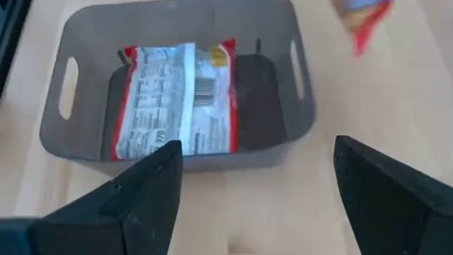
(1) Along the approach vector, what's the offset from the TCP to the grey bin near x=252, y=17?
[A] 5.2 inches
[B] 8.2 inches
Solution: B
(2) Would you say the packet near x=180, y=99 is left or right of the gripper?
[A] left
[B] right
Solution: A
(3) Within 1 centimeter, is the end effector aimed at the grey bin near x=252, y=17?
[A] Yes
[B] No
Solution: B
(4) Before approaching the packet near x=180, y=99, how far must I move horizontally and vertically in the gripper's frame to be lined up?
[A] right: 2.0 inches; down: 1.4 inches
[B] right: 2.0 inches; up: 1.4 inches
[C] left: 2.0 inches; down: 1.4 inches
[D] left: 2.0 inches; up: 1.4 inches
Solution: C
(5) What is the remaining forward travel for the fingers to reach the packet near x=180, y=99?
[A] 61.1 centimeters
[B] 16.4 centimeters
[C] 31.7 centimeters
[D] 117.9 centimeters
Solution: B
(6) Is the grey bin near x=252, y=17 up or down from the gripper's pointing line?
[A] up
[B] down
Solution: A
